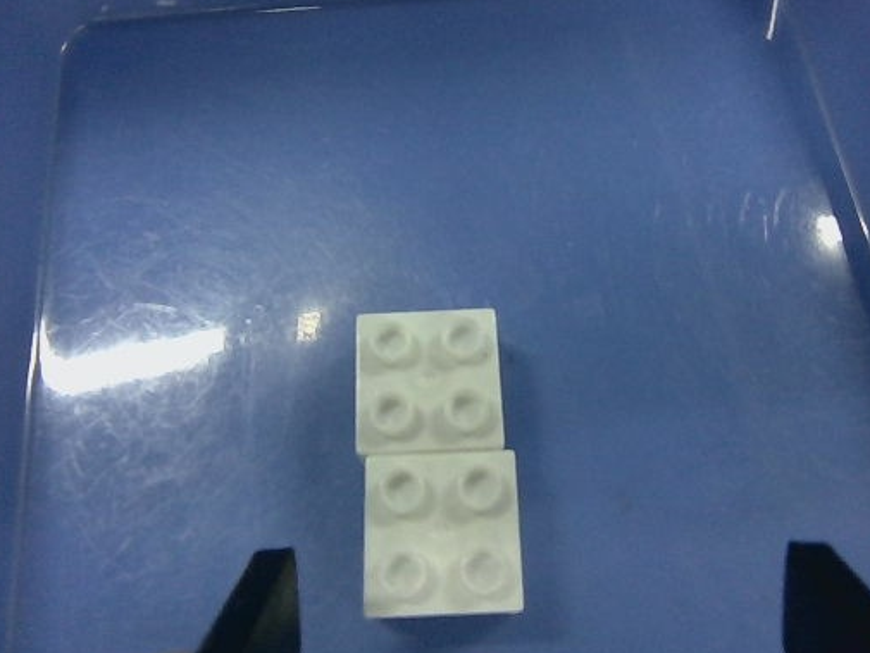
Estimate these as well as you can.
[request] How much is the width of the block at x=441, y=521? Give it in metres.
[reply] ~0.031 m.
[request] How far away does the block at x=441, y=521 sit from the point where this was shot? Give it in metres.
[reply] ~0.164 m.
